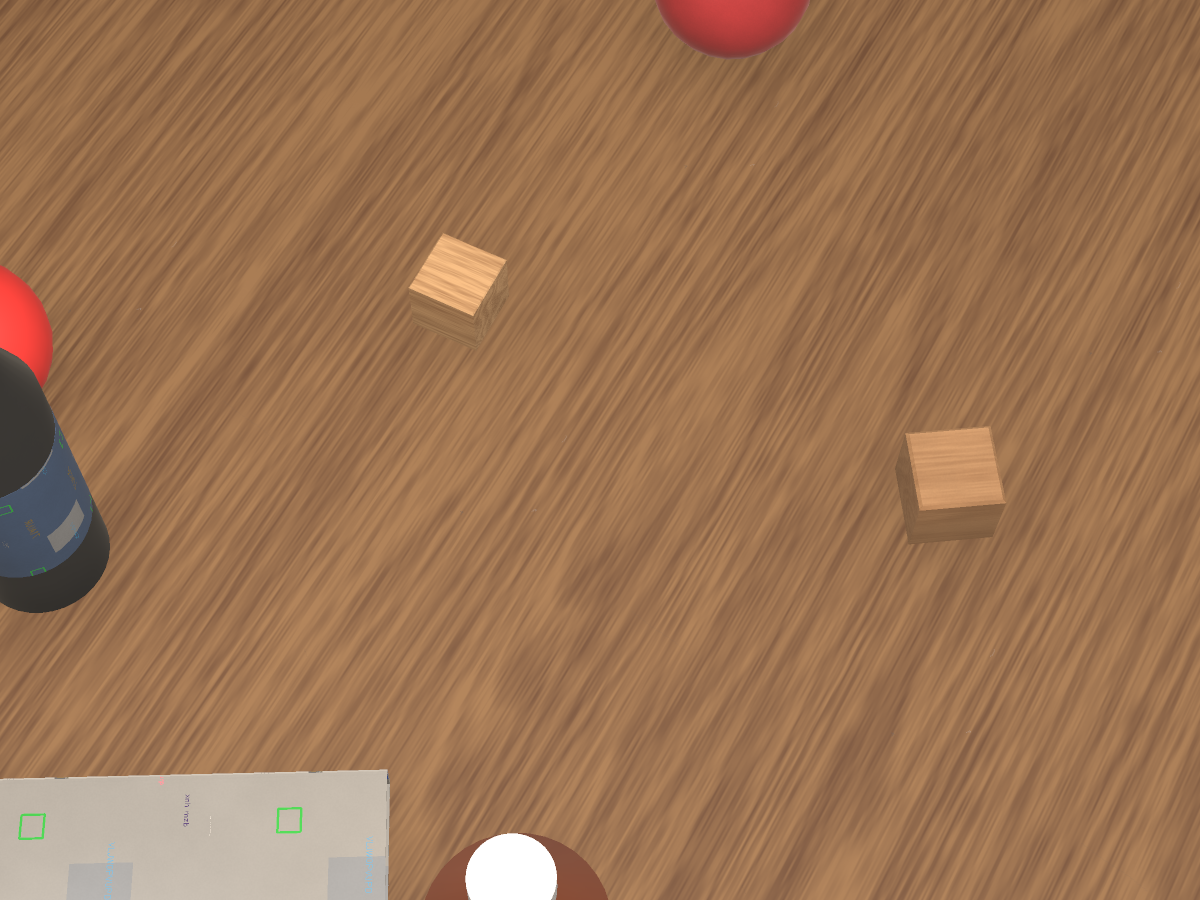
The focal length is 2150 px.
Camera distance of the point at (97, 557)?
Approx. 0.964 m.
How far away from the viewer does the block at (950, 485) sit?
Approx. 0.957 m.
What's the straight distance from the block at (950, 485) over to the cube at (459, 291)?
Approx. 0.244 m.
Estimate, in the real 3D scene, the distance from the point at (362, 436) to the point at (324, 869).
Approx. 0.212 m.
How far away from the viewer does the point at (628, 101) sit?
Approx. 1.098 m.
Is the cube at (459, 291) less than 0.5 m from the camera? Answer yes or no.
No.
